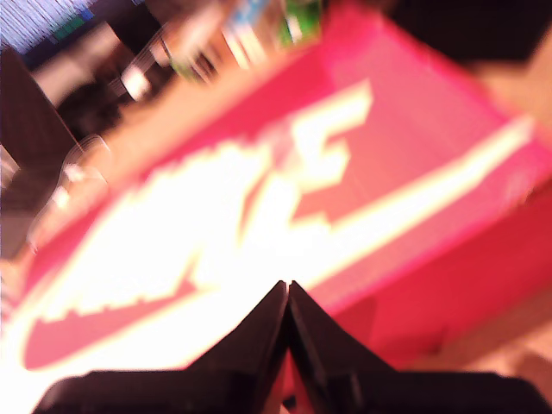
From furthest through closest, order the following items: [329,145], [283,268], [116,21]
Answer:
[116,21], [329,145], [283,268]

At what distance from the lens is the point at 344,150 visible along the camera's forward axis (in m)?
0.218

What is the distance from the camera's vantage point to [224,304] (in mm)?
199

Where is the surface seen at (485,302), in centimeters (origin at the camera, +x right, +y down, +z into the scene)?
(10.7, 5.0, 20.7)

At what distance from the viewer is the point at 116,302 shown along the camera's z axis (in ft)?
0.819

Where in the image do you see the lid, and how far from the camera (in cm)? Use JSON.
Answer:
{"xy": [414, 104], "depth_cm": 20.7}

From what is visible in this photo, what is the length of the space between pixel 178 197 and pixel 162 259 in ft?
0.171

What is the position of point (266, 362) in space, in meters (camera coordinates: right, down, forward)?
(-0.003, 0.033, 0.082)

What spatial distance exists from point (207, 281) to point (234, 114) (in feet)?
0.487

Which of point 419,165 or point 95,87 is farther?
point 95,87

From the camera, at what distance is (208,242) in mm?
236

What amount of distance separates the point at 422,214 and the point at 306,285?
0.197 feet

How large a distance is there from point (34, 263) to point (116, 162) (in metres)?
0.369

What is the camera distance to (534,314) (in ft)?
0.727

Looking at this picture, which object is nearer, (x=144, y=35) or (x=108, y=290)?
(x=108, y=290)

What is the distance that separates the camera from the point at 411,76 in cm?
21.7

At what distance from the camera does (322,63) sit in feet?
0.918

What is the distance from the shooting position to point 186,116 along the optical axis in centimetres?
64.1
